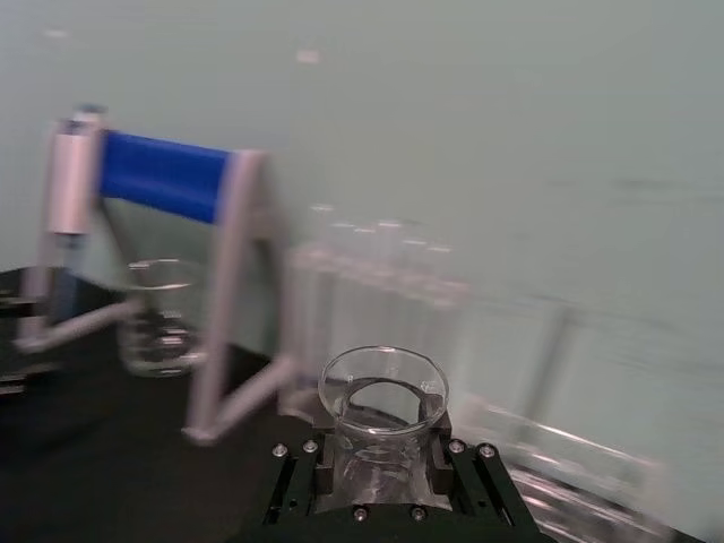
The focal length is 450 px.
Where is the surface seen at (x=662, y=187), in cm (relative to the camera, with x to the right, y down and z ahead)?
(21.8, -6.1, 31.7)

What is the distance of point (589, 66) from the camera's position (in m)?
0.318

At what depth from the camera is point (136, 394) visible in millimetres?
480

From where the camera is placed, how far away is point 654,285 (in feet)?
1.107

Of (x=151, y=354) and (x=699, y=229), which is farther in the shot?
(x=151, y=354)

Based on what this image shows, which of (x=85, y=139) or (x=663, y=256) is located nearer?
(x=663, y=256)

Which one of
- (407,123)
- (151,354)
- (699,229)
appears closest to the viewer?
(699,229)

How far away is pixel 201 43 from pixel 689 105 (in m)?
0.458

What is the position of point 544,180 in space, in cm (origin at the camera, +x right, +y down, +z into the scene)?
(14.8, -7.3, 35.5)

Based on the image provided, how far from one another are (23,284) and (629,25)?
832 millimetres

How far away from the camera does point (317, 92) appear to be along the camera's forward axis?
433 millimetres

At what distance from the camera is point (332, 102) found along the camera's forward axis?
42.8cm

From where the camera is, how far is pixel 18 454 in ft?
1.289

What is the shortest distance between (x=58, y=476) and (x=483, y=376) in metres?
0.388

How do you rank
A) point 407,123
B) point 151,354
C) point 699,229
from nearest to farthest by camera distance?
point 699,229 → point 407,123 → point 151,354

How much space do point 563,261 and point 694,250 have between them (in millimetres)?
87

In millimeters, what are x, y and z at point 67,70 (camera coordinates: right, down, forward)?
(-405, -279, 612)

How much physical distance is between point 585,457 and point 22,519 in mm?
464

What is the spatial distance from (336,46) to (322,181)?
12.7 cm

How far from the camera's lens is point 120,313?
623 millimetres

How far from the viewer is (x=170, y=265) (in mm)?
536

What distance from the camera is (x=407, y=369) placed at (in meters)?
0.165

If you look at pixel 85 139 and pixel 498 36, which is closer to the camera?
pixel 498 36
